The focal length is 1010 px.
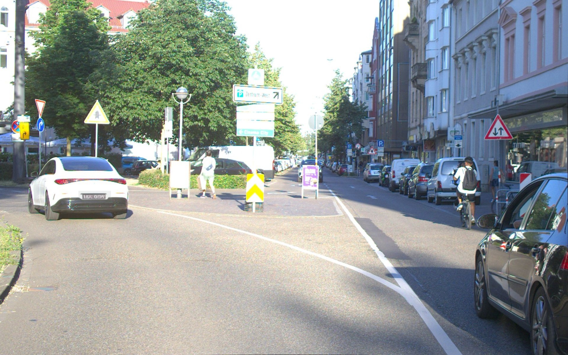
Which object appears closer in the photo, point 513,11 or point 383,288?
point 383,288

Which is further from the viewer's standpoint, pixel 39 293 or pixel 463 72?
pixel 463 72

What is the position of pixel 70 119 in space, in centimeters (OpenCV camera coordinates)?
(-1188, -302, 5698)

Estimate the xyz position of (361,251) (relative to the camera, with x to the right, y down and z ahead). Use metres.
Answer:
(1.35, 1.30, 17.15)

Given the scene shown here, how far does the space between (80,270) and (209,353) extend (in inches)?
241

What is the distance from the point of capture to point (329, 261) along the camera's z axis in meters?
15.4

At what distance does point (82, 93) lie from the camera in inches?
2321

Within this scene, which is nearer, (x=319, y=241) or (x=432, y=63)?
(x=319, y=241)

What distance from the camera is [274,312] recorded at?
1018 cm

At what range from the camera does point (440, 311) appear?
1046cm

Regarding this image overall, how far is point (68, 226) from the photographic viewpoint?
861 inches

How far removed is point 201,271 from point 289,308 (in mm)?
3467

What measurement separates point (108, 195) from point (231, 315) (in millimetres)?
12632

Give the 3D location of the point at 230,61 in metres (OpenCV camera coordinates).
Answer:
(-2.59, -5.67, 51.26)

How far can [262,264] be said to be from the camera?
48.4 feet

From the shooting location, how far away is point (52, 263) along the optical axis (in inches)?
575

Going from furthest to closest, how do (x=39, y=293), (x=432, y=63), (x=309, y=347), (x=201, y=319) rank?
(x=432, y=63) > (x=39, y=293) > (x=201, y=319) > (x=309, y=347)

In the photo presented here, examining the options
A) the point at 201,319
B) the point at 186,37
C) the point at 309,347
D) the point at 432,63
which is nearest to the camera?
the point at 309,347

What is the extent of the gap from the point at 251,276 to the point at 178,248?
415 centimetres

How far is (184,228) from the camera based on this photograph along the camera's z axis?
2163 cm

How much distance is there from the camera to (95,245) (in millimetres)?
17455

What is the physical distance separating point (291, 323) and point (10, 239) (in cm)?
930

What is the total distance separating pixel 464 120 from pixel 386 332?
55.3m
